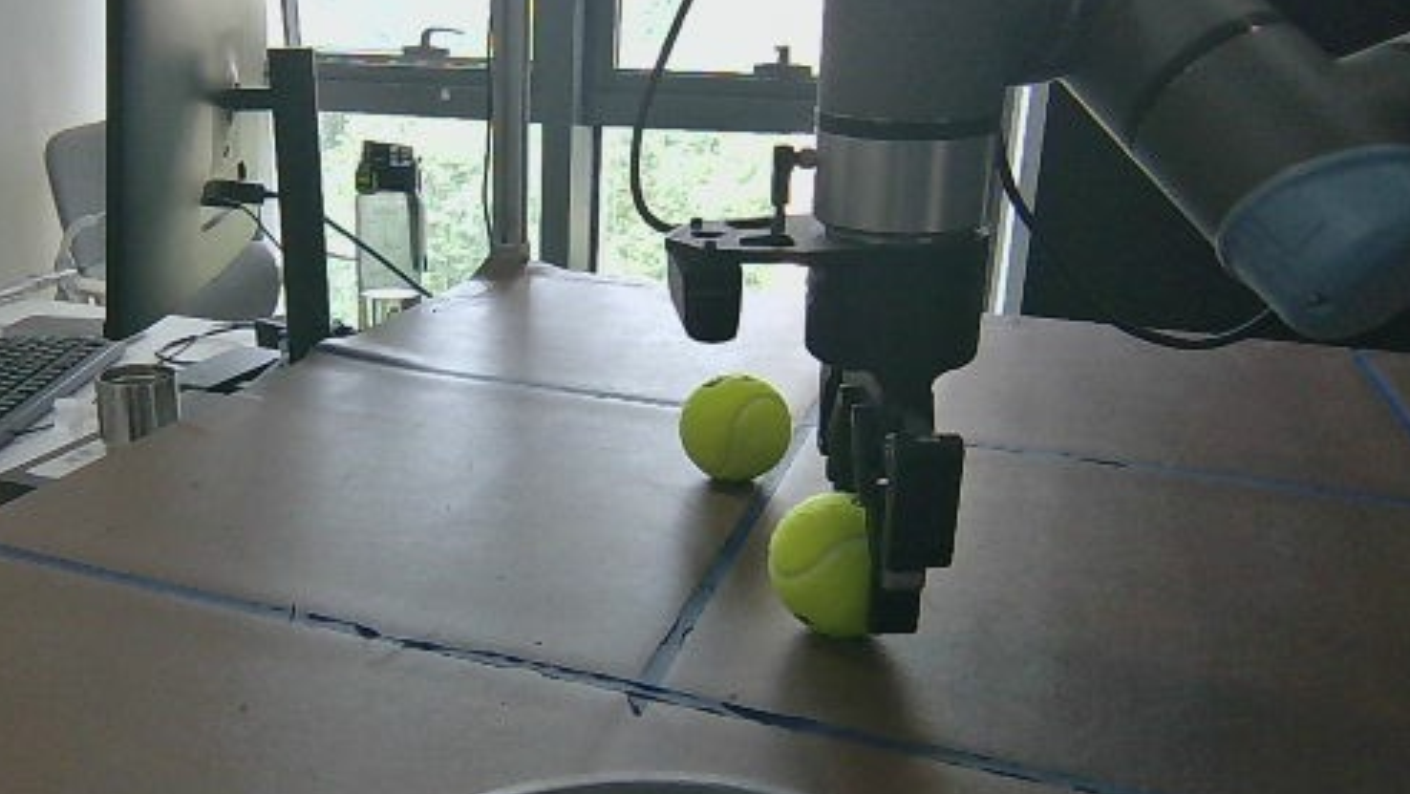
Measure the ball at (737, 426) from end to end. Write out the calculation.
Actual span ≈ 6.5 cm
Edges: (686, 452), (784, 403)
Span in the image = √((784 − 686)² + (452 − 403)²) = 110 px
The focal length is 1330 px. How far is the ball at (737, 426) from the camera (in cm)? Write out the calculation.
Depth = focal length × actual span ÷ span in the image = 1330 × 6.5 ÷ 110 = 78.6 cm
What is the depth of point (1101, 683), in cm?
59.3
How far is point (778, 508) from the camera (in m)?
0.782
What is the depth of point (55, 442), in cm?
115.3
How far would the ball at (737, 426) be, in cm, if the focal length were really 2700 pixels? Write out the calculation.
Depth = focal length × actual span ÷ span in the image = 2700 × 6.5 ÷ 110 = 159.5 cm
